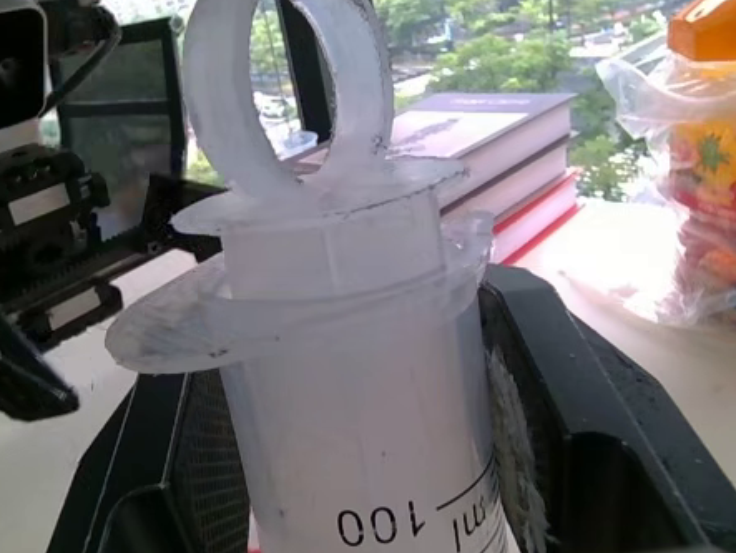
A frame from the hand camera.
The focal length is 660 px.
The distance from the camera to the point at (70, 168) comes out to 20.2 cm.
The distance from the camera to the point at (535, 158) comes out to 60.8 cm.
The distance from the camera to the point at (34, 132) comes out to 20.1 cm.
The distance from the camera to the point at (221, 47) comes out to 7.0 cm.
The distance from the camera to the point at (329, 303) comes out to 7.4 cm.
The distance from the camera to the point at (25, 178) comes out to 19.1 cm.
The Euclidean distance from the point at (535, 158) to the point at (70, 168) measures 47.9 cm.
